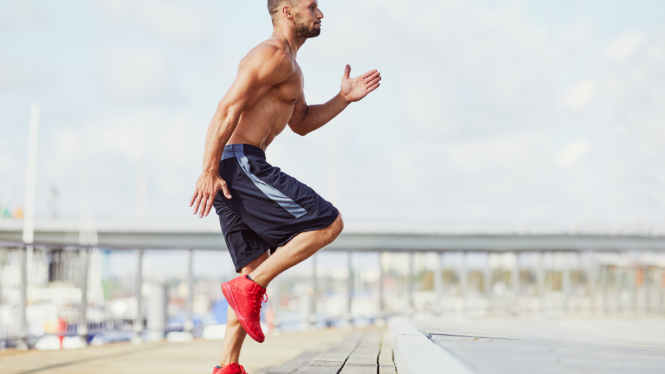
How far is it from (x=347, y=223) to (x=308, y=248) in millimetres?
32672

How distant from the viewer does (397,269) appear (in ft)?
70.6

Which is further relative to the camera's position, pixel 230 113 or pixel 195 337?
pixel 195 337

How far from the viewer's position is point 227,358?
9.98ft

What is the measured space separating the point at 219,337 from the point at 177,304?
1.06 metres

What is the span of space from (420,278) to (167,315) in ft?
56.0

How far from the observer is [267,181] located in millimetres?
2887

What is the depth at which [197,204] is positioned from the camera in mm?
2885

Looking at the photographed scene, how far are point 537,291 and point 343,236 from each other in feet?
35.4

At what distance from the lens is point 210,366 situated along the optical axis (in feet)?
15.5

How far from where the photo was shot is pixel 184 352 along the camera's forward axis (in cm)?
625

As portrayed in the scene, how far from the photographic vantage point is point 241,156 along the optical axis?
2941 millimetres

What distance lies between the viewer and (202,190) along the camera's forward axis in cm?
286

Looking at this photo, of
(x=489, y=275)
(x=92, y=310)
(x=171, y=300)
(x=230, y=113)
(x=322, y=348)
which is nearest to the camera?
(x=230, y=113)

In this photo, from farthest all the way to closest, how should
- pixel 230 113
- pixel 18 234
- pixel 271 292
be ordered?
pixel 18 234 > pixel 271 292 > pixel 230 113

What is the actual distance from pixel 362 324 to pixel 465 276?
7929mm

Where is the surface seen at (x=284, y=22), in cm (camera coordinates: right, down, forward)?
(-24, -83, 314)

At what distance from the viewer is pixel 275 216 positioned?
2885 mm

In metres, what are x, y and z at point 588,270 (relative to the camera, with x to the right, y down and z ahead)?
(12.56, 4.09, 30.48)

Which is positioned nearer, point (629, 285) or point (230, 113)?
point (230, 113)

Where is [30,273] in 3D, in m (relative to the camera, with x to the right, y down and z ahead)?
(-3.70, 1.06, 7.62)

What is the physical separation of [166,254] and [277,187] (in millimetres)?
8467

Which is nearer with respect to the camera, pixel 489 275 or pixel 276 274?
pixel 276 274
